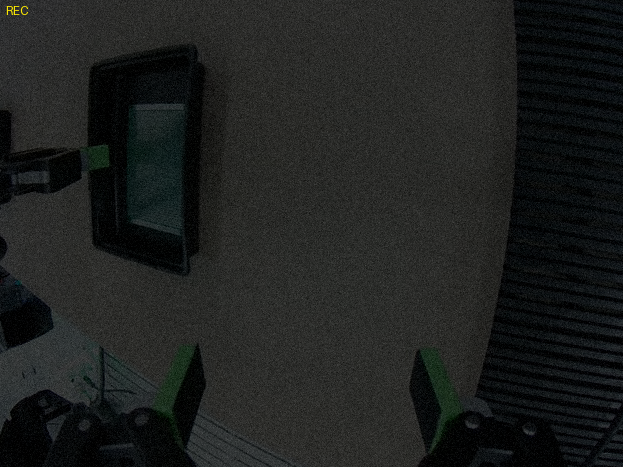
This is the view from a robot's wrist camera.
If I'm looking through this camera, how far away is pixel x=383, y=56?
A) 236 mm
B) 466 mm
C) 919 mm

A

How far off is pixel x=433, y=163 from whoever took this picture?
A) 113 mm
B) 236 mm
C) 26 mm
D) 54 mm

B

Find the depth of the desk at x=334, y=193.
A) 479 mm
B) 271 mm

B

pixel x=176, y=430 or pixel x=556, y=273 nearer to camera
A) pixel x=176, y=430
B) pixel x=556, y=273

A

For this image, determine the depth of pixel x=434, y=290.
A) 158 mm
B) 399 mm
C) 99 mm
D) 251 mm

D

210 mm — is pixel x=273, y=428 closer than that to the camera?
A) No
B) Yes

A

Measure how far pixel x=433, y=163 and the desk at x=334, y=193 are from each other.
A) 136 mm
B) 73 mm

B

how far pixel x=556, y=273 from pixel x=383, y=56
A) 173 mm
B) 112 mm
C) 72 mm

A

